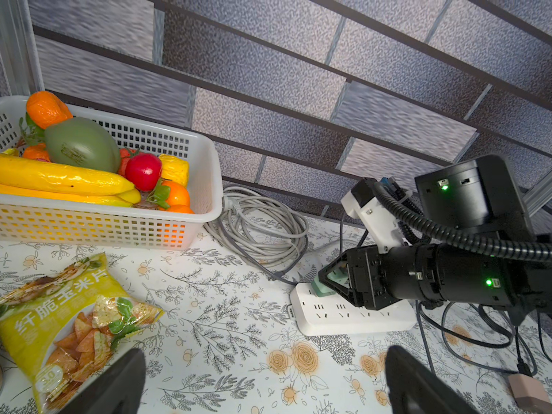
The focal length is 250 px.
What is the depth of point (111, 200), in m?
0.350
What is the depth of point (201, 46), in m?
0.440
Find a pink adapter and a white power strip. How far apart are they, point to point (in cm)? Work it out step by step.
Pink adapter: at (530, 395), depth ≈ 39.3 cm
White power strip: at (351, 316), depth ≈ 39.3 cm
Difference across the image ≈ 30.9 cm
Depth difference = 39.3 − 39.3 = 0.0 cm
Total distance = √(difference across the image² + depth difference²) = √(30.9² + 0.0²) = 30.9 cm
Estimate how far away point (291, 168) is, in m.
0.596
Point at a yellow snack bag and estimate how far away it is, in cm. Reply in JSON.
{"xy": [74, 322], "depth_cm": 25.5}
